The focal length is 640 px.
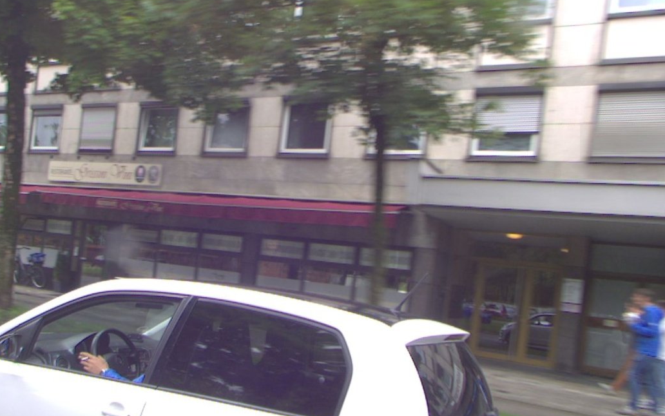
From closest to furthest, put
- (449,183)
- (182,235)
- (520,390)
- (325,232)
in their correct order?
(520,390)
(449,183)
(325,232)
(182,235)

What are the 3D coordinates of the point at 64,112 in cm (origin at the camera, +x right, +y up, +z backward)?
(-833, 286, -1928)

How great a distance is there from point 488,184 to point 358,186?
3.47 metres

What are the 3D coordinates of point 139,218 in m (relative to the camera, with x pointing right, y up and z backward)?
(-5.46, -0.27, -17.55)

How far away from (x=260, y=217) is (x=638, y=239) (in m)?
8.40

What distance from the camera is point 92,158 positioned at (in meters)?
18.6

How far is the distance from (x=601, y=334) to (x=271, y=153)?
8.69 meters

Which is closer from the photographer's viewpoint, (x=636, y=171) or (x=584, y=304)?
(x=636, y=171)

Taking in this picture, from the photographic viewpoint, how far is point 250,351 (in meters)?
2.51

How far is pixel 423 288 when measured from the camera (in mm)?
14138

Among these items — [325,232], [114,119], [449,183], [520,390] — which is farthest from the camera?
[114,119]

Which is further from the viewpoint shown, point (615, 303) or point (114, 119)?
point (114, 119)

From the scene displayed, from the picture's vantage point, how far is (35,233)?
19283 mm

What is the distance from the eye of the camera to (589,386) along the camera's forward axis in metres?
12.2

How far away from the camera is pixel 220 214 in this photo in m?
15.3

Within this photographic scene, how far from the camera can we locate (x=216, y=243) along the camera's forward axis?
16.6 meters

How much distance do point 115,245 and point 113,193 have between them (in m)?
1.49

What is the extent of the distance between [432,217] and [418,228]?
1.24ft

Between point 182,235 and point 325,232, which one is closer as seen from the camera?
point 325,232

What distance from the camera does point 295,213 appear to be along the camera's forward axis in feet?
47.6

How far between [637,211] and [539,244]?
791 cm

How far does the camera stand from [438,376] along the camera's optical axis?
238 cm

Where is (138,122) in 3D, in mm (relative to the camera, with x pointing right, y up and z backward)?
(-5565, 2369, -18070)
